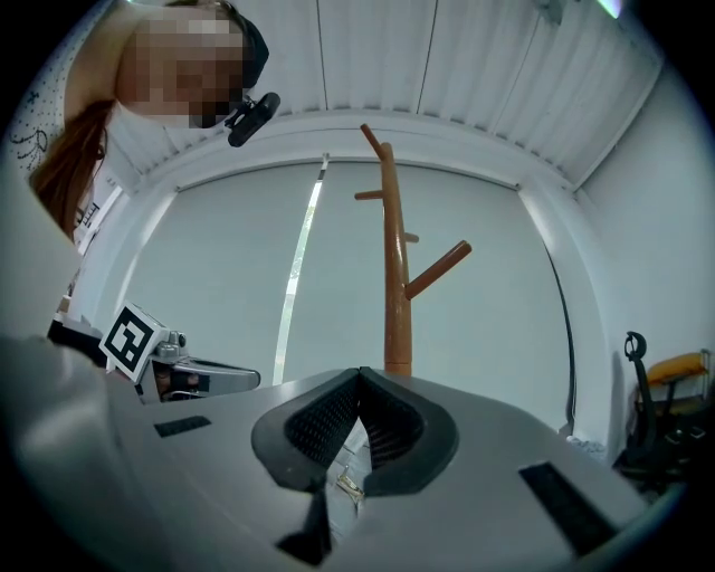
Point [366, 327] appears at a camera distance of 66.9 centimetres.
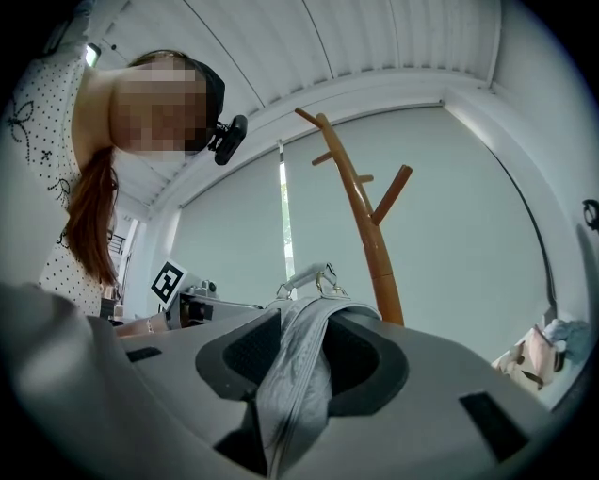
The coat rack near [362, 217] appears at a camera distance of 20.6 centimetres.
